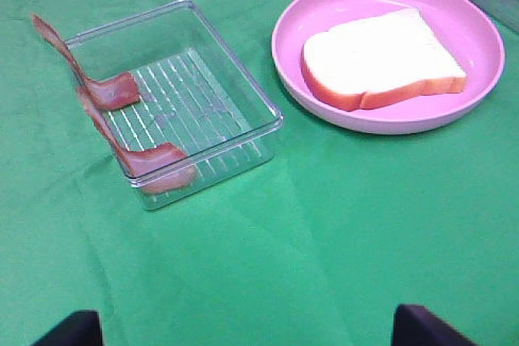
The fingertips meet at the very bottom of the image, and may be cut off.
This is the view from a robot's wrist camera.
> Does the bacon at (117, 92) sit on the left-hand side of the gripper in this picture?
yes
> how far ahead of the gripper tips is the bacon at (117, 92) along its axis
About 16.2 in, forward only.
